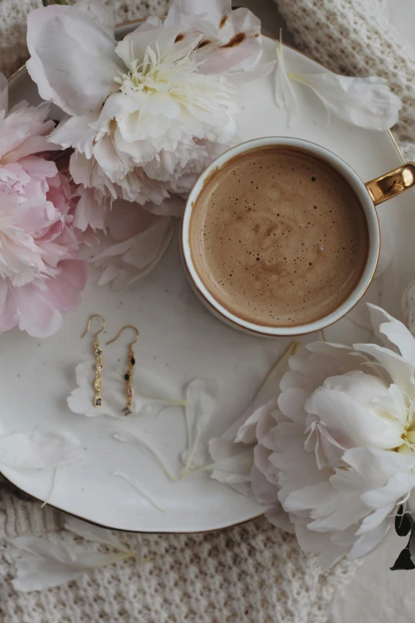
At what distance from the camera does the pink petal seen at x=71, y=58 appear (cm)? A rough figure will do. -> 35 cm
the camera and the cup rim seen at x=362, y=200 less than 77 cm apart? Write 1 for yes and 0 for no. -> 1
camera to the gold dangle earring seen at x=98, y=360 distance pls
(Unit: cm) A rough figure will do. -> 40 cm
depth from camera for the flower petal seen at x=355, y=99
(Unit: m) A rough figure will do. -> 0.40 m
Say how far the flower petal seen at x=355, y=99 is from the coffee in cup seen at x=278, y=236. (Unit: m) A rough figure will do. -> 0.07 m
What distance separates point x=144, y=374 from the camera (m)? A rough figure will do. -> 0.40 m
